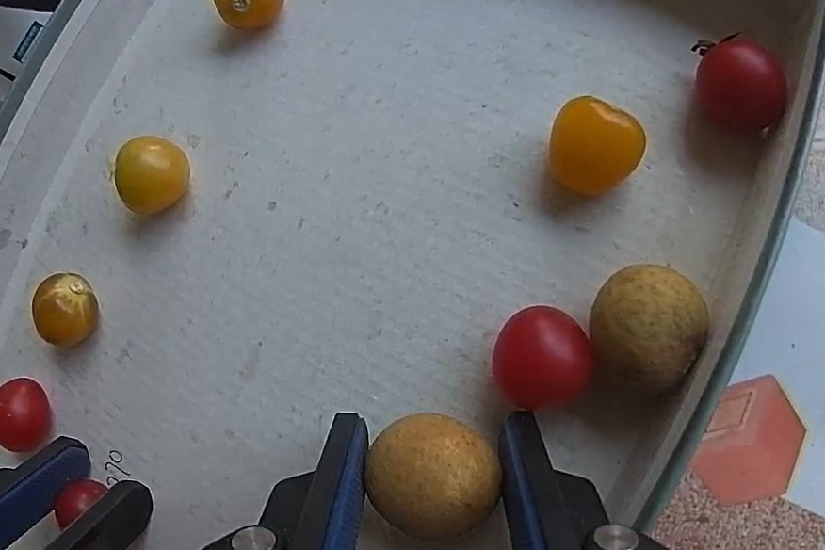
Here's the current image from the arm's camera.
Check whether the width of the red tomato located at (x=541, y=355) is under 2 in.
yes
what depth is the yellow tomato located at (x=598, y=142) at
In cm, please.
around 11.6 cm
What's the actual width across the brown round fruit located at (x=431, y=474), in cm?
around 2.7 cm
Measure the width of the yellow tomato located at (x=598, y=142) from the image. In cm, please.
around 2.0 cm
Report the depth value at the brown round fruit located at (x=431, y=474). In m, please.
around 0.106 m
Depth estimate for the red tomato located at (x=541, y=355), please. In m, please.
around 0.111 m
